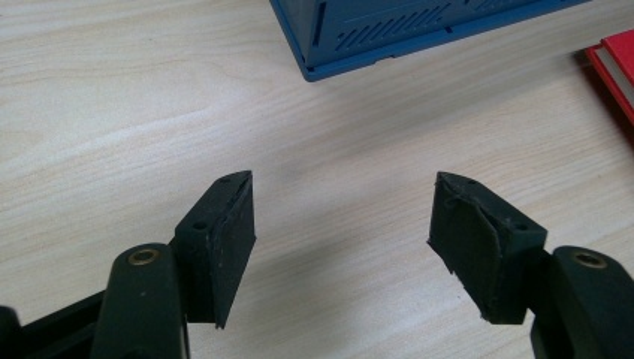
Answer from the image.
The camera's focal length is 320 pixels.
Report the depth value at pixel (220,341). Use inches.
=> roughly 5 in
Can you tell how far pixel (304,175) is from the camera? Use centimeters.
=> roughly 15 cm
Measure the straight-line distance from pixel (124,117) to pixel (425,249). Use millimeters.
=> roughly 148 mm
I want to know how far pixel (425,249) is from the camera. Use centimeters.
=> roughly 14 cm
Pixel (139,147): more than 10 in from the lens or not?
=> no
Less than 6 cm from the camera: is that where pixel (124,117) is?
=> no
